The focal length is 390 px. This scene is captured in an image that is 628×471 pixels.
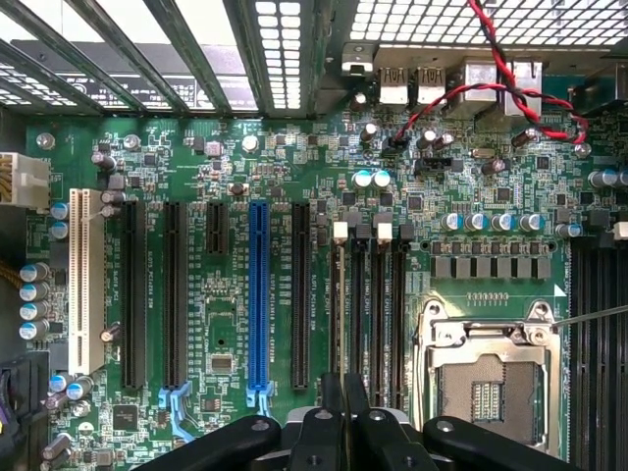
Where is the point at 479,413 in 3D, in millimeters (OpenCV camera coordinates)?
(85, 89, 196)

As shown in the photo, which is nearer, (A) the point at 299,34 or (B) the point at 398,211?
(A) the point at 299,34

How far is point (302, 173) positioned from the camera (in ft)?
0.642

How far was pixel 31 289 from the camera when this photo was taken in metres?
0.181

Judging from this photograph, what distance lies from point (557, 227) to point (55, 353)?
0.862 ft

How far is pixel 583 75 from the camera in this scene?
0.608ft

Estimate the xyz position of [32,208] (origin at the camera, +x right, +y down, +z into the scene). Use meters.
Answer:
(-0.134, -0.015, 0.183)

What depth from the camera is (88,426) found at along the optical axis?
0.625 ft

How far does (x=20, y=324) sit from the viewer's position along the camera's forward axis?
187 millimetres

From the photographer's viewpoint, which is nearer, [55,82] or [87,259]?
[55,82]

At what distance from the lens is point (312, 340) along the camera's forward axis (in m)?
0.196

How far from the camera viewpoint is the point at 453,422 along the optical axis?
106 millimetres

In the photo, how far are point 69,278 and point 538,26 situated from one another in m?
0.225

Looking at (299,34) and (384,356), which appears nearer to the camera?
(299,34)

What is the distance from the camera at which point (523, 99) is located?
0.308 ft

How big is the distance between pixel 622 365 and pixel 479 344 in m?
0.077
